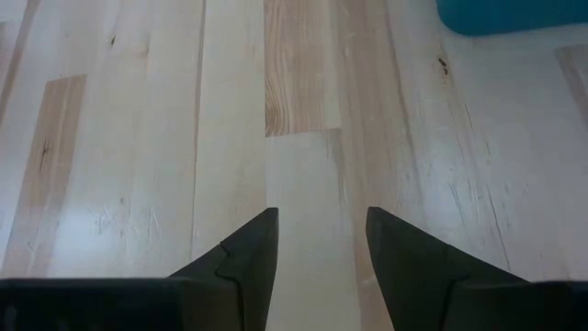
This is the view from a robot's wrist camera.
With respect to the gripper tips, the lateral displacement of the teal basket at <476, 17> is 81 mm to the right.
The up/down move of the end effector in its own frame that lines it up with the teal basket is 74 mm up.
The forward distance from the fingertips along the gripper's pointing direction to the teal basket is 73 mm.
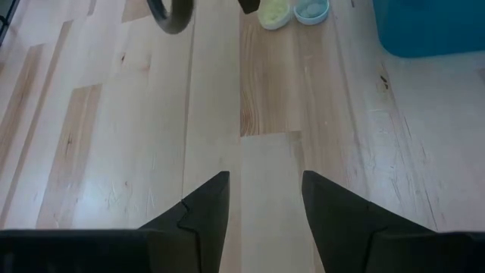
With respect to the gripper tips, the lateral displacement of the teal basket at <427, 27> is 94 mm to the right.
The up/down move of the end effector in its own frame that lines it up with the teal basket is 66 mm up.
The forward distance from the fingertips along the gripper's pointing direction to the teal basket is 58 mm.
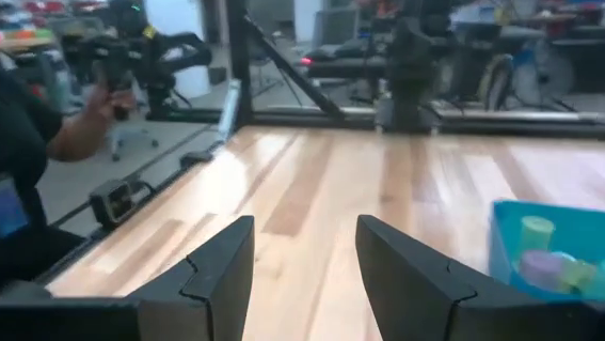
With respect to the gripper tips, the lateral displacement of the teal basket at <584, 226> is 268 mm to the right.
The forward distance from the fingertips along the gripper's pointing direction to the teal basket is 177 mm.
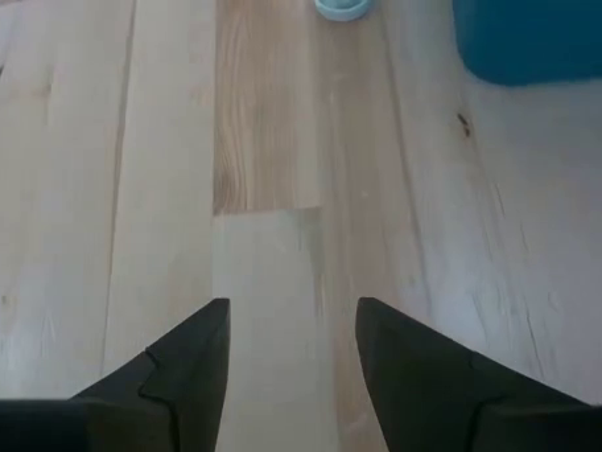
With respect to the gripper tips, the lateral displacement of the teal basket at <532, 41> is 85 mm to the right.
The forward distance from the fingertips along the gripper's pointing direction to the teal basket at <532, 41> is 66 mm.
